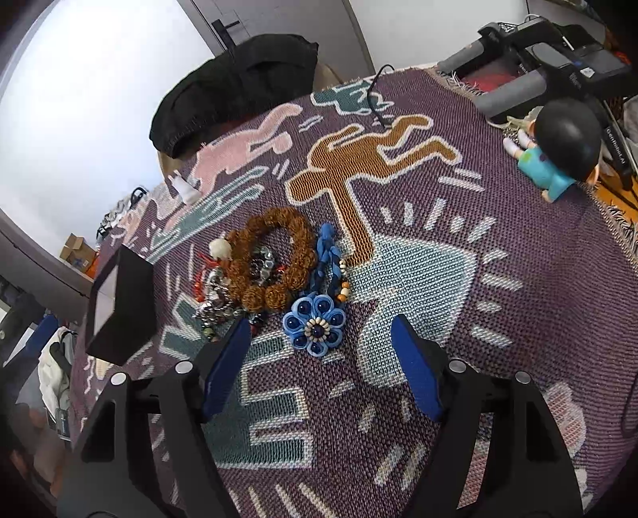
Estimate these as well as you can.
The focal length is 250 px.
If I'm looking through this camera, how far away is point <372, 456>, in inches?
4.1 inches
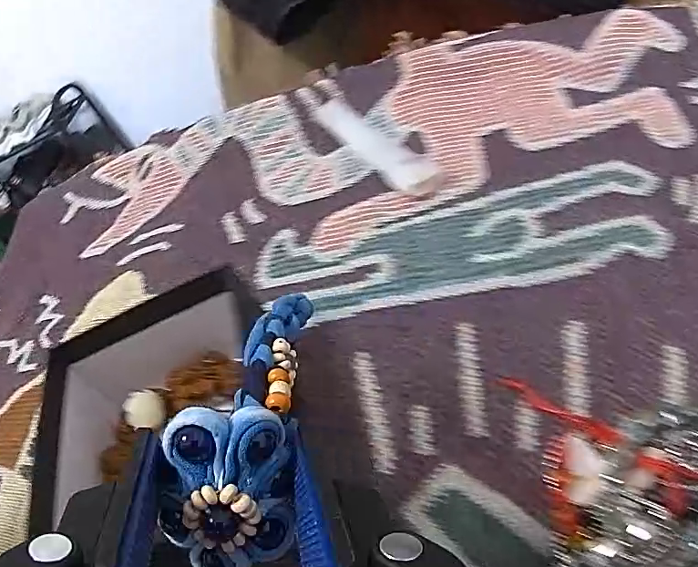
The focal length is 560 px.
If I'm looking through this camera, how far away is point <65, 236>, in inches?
16.7 inches
